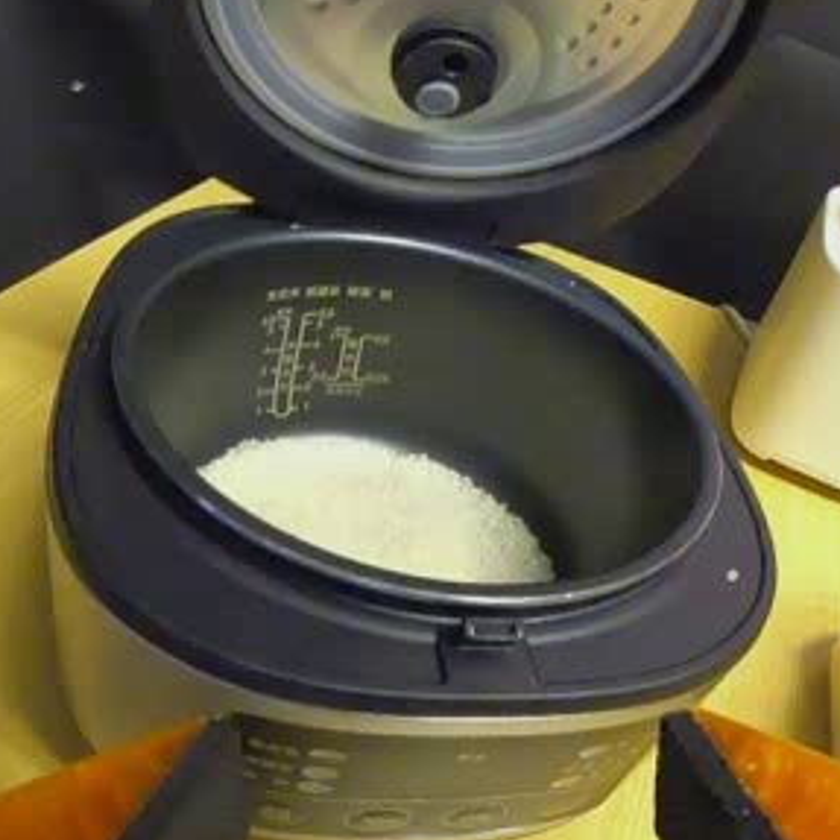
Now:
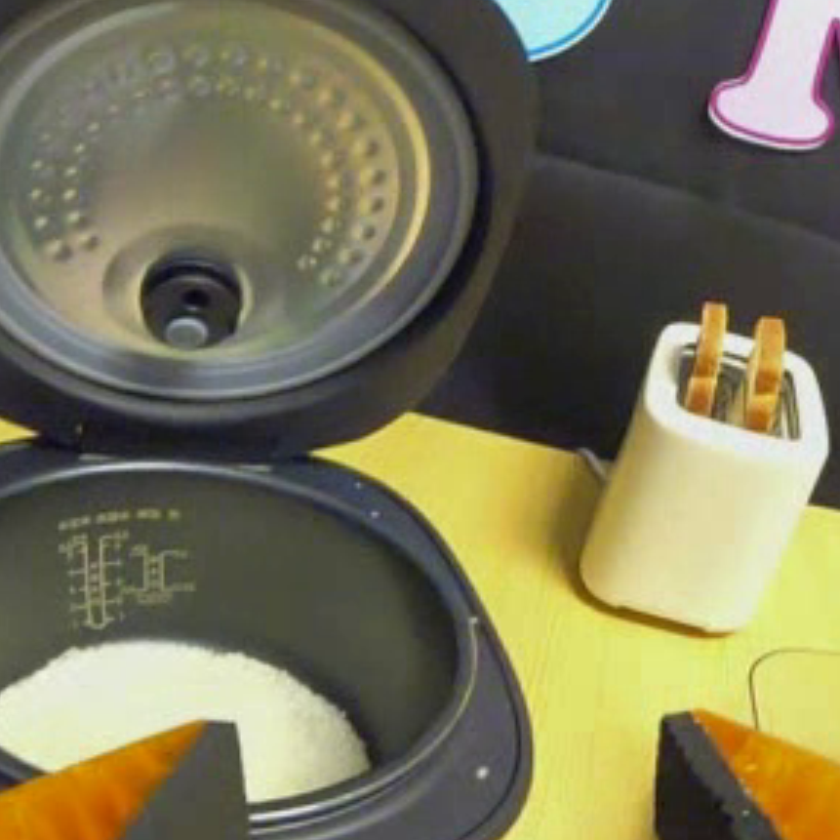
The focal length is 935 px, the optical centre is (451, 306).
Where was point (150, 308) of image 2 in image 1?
[402, 71]
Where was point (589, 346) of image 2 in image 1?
[738, 207]
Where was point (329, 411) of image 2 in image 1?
[556, 201]
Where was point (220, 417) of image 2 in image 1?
[449, 195]
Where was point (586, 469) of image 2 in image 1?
[730, 326]
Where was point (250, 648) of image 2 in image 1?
[439, 449]
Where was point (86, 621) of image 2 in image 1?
[270, 408]
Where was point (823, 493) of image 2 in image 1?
out of view
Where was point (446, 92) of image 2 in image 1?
out of view
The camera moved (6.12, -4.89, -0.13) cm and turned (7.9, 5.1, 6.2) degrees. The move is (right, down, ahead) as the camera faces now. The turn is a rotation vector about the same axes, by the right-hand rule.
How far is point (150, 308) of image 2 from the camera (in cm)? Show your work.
In image 1: (402, 71)
Lens distortion: too large to triangulate
Depth ≈ 35.6 cm
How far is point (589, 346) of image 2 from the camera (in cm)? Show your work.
In image 1: (738, 207)
Lens distortion: too large to triangulate
Depth ≈ 82.1 cm
